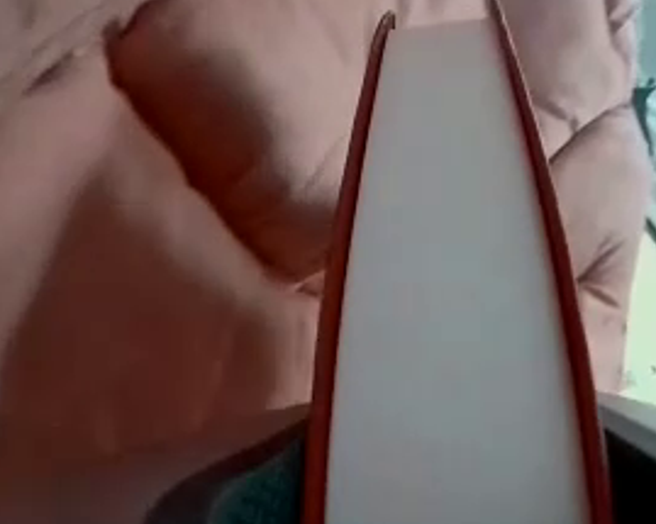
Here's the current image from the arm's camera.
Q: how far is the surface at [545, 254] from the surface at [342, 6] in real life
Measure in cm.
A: 18.0 cm
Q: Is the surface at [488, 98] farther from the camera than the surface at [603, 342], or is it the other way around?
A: The surface at [603, 342]
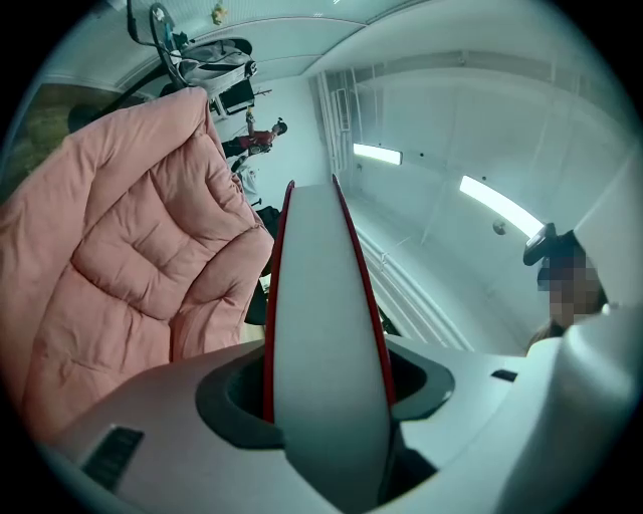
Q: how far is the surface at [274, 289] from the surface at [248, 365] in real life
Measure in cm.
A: 4.8 cm
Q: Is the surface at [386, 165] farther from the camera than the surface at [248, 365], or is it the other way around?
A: The surface at [386, 165]
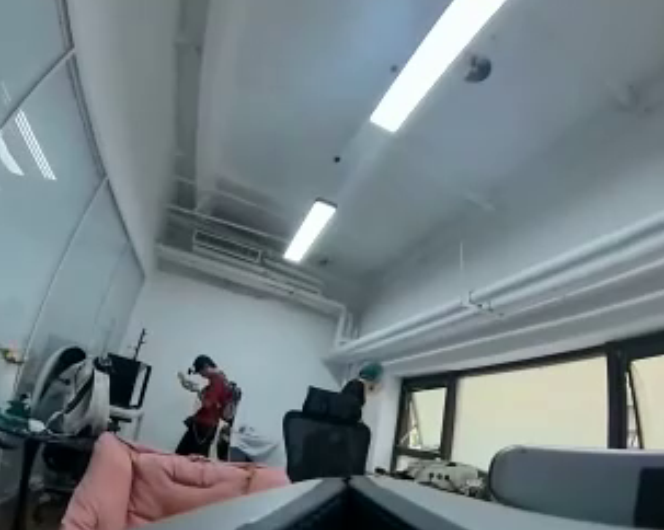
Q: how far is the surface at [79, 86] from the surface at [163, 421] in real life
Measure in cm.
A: 346.4 cm
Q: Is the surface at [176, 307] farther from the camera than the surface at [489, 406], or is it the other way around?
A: The surface at [176, 307]
